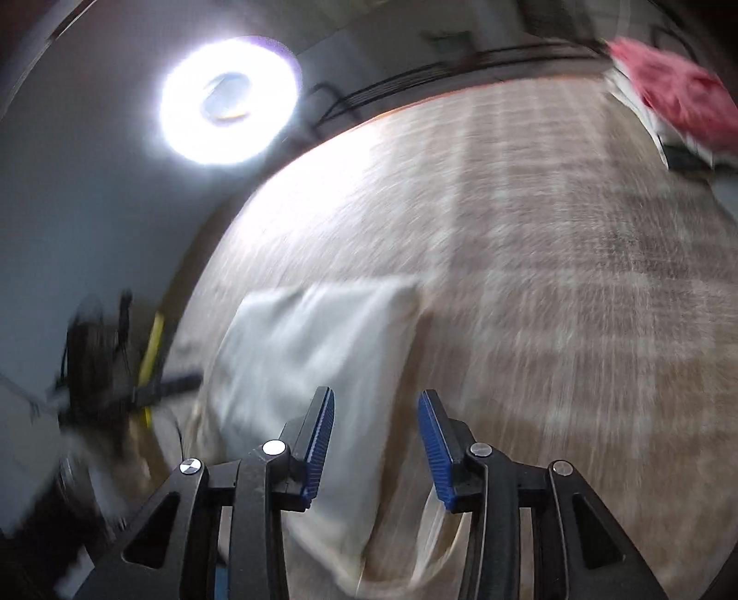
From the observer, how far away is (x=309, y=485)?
0.065 m

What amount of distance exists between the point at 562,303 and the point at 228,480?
0.163 metres

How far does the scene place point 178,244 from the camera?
6.567 feet

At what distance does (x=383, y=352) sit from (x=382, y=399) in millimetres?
29

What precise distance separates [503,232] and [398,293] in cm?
8.2

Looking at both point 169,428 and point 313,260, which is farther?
point 169,428

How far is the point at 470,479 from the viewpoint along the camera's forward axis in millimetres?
68

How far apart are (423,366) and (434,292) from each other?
0.048 meters

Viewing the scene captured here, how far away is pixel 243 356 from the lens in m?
0.258

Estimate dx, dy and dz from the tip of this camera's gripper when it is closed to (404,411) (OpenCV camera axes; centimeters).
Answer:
(1.7, 1.4, 2.3)

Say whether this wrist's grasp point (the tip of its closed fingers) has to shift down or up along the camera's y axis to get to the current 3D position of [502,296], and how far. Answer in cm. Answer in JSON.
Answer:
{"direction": "up", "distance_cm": 5.0}

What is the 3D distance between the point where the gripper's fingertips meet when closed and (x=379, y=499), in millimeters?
61

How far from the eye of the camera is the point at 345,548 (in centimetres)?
12.2

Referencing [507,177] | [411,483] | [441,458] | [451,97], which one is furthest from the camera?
[451,97]

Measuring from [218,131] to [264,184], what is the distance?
183 mm

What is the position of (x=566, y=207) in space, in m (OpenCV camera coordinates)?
(0.129, -0.075, 0.145)

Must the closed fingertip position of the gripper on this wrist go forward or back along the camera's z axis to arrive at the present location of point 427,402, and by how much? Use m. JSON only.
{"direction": "back", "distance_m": 0.022}

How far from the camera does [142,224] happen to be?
165.4 cm

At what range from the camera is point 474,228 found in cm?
18.1

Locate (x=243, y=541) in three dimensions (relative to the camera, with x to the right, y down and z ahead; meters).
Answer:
(-0.026, 0.045, 0.040)

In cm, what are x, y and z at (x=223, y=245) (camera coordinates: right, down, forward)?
(-32.8, -16.4, 55.0)

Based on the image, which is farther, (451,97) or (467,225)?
(451,97)

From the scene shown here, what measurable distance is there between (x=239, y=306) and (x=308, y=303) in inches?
5.02

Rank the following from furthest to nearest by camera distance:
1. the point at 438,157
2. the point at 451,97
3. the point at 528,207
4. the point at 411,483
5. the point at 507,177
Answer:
the point at 451,97 → the point at 438,157 → the point at 507,177 → the point at 528,207 → the point at 411,483

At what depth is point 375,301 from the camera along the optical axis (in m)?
0.189

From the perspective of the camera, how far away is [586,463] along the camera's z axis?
0.283ft
